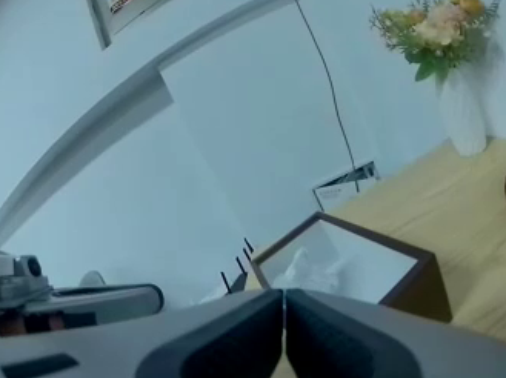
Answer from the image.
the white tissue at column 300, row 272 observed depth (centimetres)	25.7
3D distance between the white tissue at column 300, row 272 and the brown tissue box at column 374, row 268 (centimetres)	8.4
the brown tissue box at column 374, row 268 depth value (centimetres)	24.0
